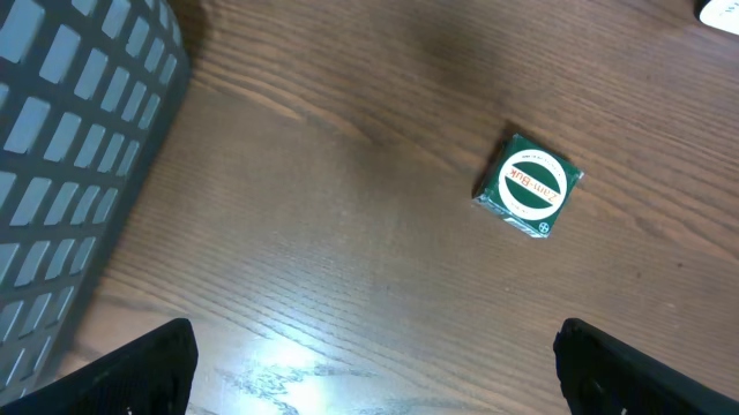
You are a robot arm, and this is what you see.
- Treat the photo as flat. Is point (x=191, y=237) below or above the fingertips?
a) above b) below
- a
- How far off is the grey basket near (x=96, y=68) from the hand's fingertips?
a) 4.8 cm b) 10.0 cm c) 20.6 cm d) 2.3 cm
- c
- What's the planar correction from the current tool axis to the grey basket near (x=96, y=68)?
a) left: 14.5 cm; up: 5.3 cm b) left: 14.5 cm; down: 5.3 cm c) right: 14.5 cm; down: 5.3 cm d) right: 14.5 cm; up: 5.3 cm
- a
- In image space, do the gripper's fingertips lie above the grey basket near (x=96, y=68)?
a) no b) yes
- a
